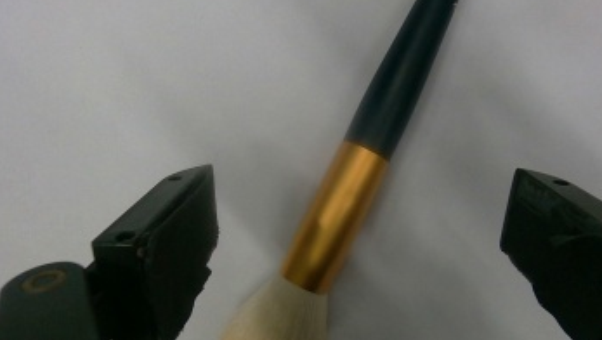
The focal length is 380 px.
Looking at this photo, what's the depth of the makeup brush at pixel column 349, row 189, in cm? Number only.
11.5
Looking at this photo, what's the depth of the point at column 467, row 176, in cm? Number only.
13.0
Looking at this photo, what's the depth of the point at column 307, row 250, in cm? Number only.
11.4
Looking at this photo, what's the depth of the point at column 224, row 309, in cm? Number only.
13.3
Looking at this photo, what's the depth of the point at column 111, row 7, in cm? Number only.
13.3
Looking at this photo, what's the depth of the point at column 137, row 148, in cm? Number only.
13.3
